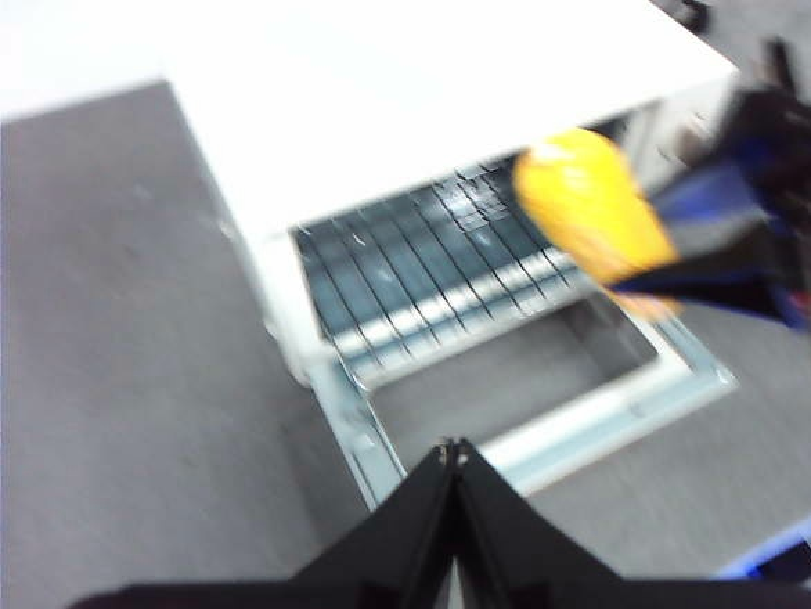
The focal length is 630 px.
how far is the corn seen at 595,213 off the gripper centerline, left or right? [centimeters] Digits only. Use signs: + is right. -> 8.1
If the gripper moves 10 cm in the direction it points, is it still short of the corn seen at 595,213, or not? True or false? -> true
